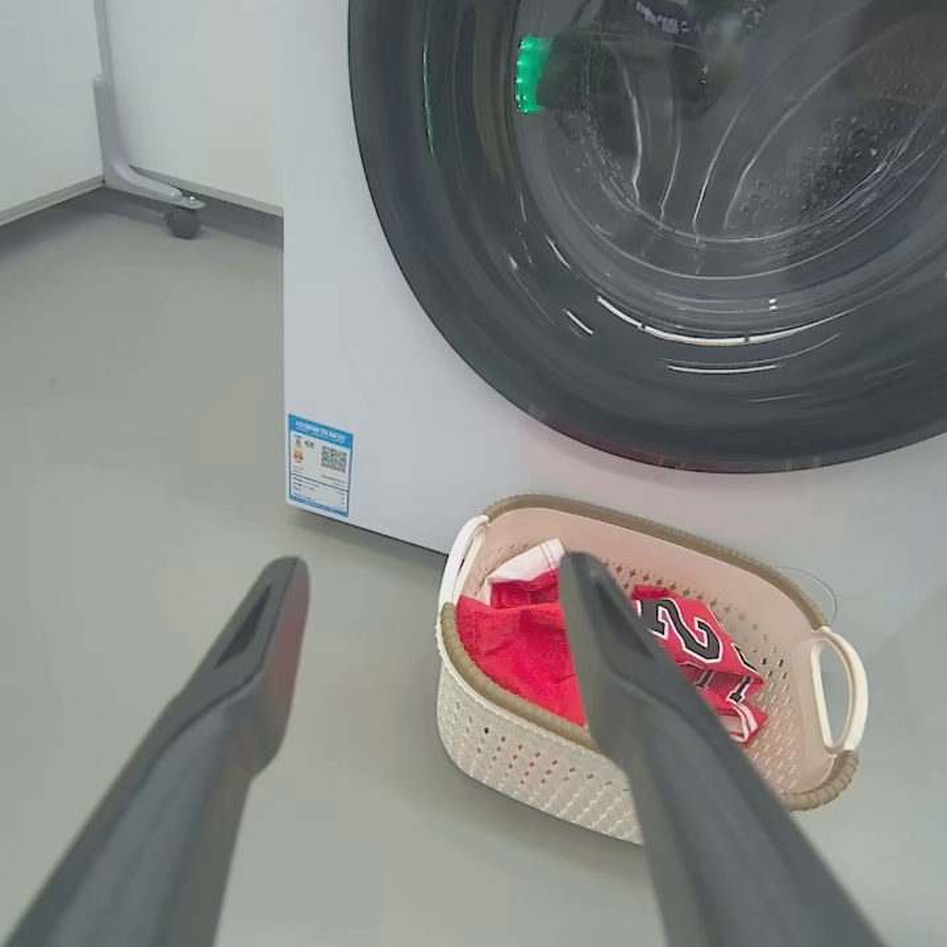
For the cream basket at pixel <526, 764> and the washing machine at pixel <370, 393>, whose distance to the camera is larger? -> The washing machine.
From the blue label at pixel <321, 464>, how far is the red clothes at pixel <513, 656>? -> Roughly 0.264m.
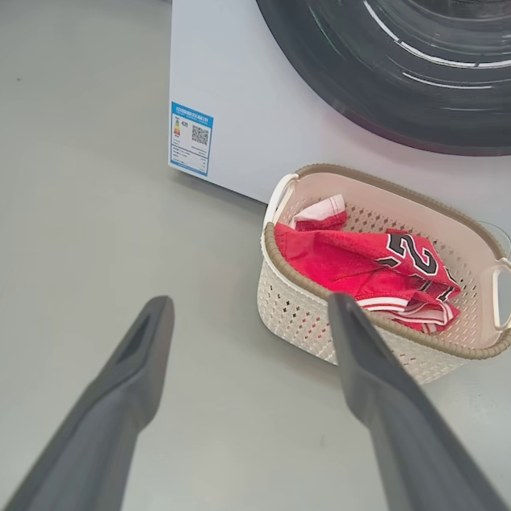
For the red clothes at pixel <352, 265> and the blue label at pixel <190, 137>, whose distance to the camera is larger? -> The blue label.
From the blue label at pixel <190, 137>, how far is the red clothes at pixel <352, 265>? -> Roughly 0.303m.
